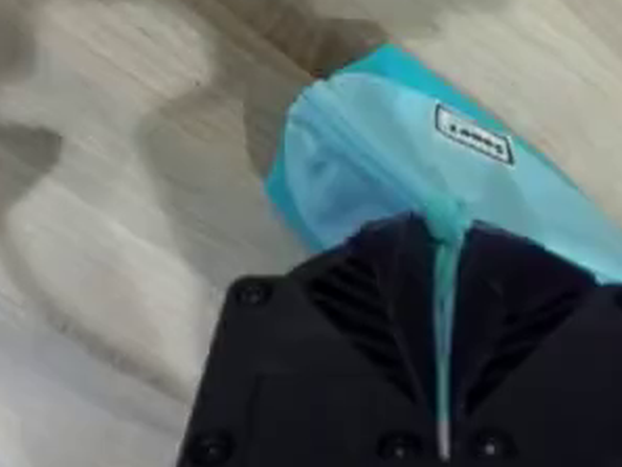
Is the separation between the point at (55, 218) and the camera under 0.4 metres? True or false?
True.
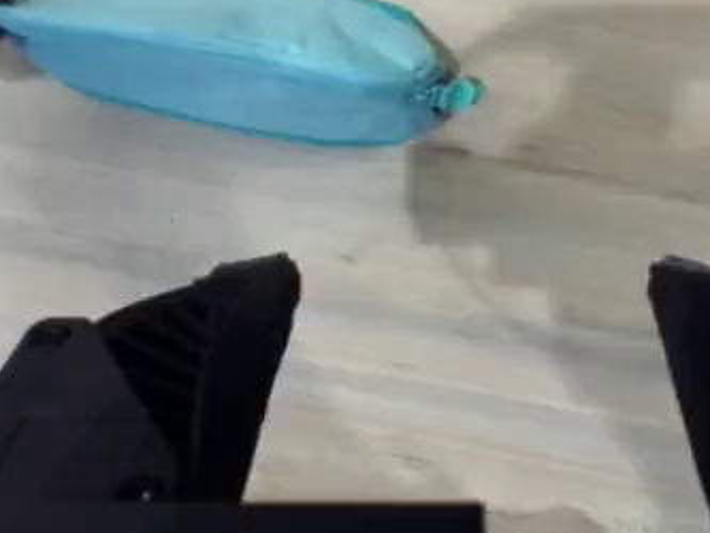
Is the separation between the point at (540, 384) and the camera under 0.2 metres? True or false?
False.
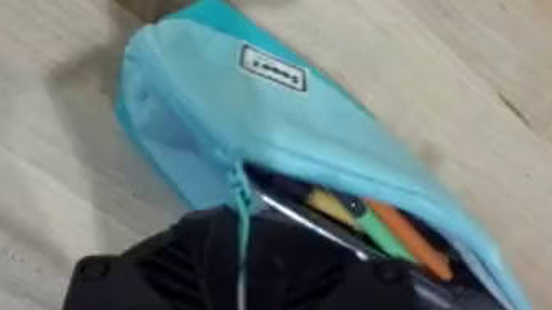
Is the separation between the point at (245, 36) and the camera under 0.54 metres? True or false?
True.
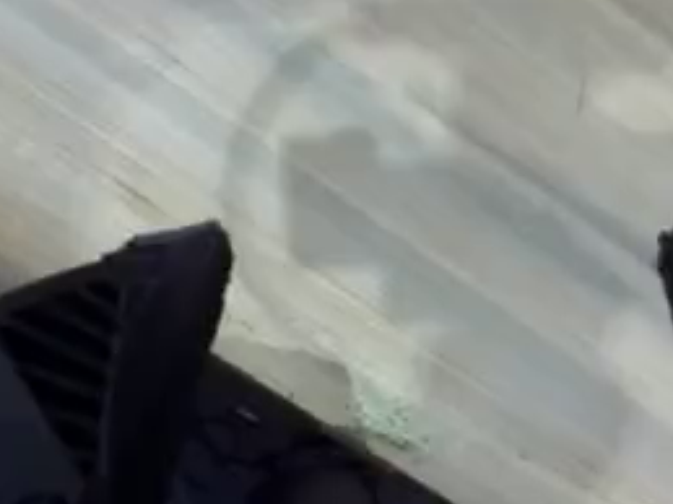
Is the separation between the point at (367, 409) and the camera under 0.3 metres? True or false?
False.
